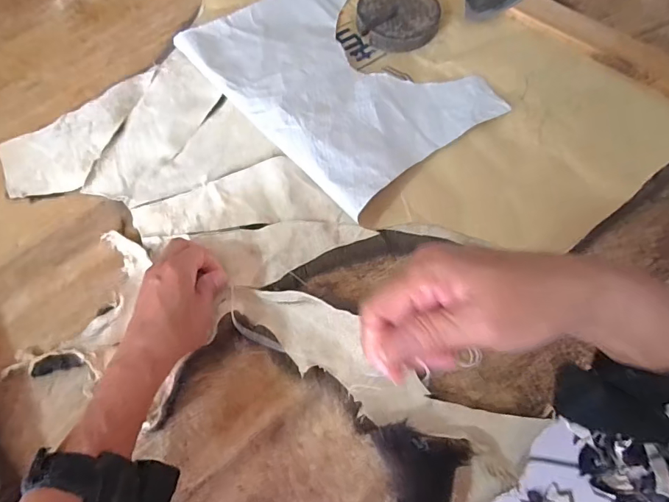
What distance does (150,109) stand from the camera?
0.480 m

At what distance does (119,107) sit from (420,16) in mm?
358

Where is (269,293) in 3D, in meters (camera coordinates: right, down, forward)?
(-0.058, 0.037, 0.397)

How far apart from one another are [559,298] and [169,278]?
27.1 centimetres

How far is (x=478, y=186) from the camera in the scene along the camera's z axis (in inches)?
17.75

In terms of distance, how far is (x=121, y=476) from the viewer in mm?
282

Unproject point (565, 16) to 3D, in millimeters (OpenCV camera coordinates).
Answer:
(268, -275, 527)

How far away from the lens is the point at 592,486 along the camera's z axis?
1136mm

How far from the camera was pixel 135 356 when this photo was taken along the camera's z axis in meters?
0.319

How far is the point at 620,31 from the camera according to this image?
527 millimetres

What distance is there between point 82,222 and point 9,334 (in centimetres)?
12.0

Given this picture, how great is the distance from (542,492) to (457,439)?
98.8 centimetres

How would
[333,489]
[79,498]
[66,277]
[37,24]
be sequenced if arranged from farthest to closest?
[37,24] > [66,277] > [333,489] > [79,498]

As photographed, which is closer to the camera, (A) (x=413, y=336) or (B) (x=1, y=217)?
(A) (x=413, y=336)

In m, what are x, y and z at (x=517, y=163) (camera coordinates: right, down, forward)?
(0.183, -0.089, 0.458)

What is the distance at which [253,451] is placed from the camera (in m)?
0.371

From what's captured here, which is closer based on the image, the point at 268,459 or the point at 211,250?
the point at 268,459

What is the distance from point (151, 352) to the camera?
32.4 cm

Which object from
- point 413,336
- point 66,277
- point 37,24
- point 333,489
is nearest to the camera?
point 413,336

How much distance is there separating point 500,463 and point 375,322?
0.694 feet

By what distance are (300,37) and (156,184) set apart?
23.6 centimetres

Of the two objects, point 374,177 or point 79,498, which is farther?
point 374,177

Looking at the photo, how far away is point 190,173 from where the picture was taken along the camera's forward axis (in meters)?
0.452
